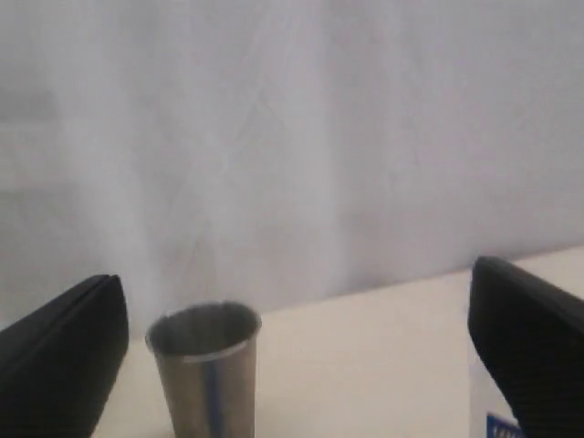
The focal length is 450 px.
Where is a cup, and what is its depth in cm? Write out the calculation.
Position in the image: (202, 346)
Endpoints: (159, 370), (255, 370)
Size in the image = 255 − 159 = 96 px
Actual size ≈ 7.7 cm
Depth = focal length × actual size ÷ size in the image = 450 × 7.7 ÷ 96 = 36.1 cm
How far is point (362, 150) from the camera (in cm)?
61.5
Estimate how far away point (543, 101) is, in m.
0.689
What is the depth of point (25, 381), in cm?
7.2
